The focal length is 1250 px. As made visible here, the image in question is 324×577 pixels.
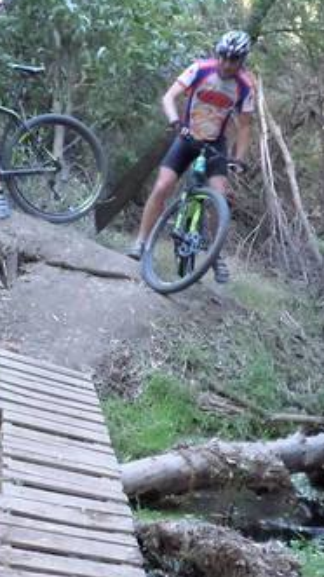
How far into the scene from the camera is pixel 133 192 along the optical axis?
37.7 feet

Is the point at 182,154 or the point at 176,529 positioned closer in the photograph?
the point at 176,529

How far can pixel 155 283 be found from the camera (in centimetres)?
875

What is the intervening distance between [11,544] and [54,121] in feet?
17.2

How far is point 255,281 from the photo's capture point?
392 inches

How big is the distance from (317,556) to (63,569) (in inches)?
77.6

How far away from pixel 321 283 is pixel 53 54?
9.47ft

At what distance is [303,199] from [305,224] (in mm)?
1536

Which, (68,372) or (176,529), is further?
(68,372)

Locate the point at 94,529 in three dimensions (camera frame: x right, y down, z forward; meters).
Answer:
(-0.28, 1.01, 5.20)

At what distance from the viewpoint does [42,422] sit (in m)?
6.37

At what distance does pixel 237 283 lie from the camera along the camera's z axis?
9706mm

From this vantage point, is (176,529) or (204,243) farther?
(204,243)

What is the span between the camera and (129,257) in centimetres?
921

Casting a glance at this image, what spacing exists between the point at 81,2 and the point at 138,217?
2465 millimetres

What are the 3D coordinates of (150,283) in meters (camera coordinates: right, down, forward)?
(-0.08, -0.04, 8.76)

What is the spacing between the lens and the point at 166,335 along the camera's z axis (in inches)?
332

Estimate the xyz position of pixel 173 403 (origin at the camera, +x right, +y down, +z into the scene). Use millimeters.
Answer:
(72, 724, 7872)

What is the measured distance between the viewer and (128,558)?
494cm

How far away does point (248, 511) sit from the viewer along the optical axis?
699cm

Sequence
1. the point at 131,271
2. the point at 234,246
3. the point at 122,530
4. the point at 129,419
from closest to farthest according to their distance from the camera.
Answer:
the point at 122,530, the point at 129,419, the point at 131,271, the point at 234,246

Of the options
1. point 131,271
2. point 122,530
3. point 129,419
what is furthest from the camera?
point 131,271

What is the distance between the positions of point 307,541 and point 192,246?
8.76ft
